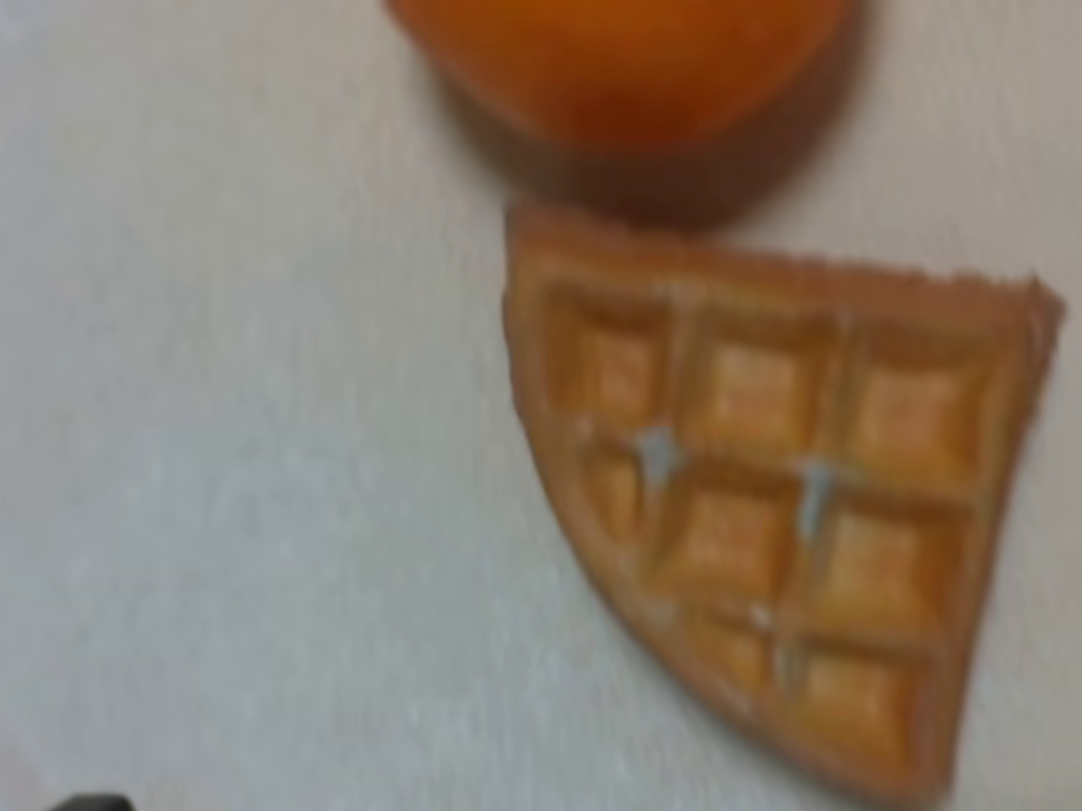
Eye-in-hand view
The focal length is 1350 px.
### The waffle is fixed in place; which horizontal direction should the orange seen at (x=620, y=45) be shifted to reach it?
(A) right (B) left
(A) right

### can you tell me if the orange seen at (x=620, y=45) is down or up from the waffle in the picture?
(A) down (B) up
(B) up

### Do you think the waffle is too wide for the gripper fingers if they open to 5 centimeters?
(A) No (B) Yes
(B) Yes

